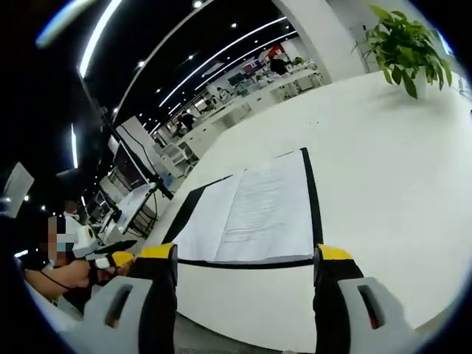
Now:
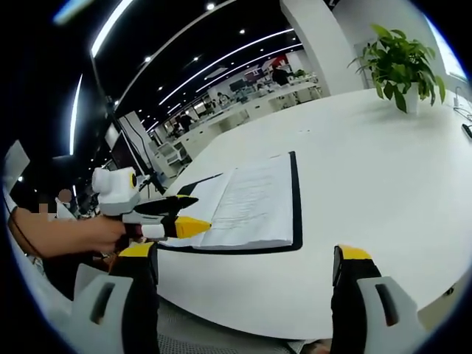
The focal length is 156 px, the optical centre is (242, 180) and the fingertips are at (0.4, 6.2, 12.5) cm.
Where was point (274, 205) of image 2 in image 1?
[290, 212]
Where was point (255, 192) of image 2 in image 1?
[269, 197]
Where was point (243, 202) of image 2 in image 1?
[257, 210]
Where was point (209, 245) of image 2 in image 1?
[223, 260]
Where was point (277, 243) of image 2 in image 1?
[297, 258]
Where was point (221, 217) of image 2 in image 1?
[234, 229]
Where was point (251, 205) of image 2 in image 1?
[265, 213]
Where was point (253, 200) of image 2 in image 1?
[267, 207]
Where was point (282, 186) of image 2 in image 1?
[297, 189]
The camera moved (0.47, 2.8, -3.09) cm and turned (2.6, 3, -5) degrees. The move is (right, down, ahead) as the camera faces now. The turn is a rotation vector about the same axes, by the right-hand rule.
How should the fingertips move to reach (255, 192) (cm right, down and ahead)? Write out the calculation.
Match in image 1: (269, 197)
Lens distortion: small
Without the rotation = (269, 197) rotated by (-2.6, -3, 5) degrees = (259, 206)
Parallax in y = 206 − 192 = 14 px
Pixels from centre = 206 − 180 = 26 px
Depth = (focal length × move down − pixels from centre × move ahead) / parallax = (156 × 2.8 − 26 × (-3.09)) / 14 = (436.8 − (-80.34)) / 14 = 517.14 / 14 = 36.9 cm
Right of the camera = (x − centre x) × depth / focal length = (255 − 242) × 36.9 / 156 = 3.1 cm
Down from the camera = (y − centre y) × depth / focal length = (192 − 180) × 36.9 / 156 = 2.8 cm
From the fingertips = (right, down, depth) − fingertips = (3.1, 2.8, 36.9) − (0.4, 6.2, 12.5) = (2.7, -3.4, 24.4) cm
Is that point where the fingertips would close? no
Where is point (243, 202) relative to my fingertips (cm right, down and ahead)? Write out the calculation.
Match in image 1: (257, 210)
Lens distortion: small
Without the rotation = (257, 210) rotated by (-2.6, -3, 5) degrees = (246, 218)
Parallax in y = 218 − 202 = 16 px
Pixels from centre = 218 − 180 = 38 px
Depth = (focal length × move down − pixels from centre × move ahead) / parallax = (156 × 2.8 − 38 × (-3.09)) / 16 = (436.8 − (-117.42)) / 16 = 554.22 / 16 = 34.6 cm
Right of the camera ≈ 0.4 cm
Down from the camera ≈ 5.0 cm
From the fingertips = (right, down, depth) − fingertips = (0.4, 5.0, 34.6) − (0.4, 6.2, 12.5) = (0.0, -1.2, 22.1) cm
Is that point where the fingertips would close? no
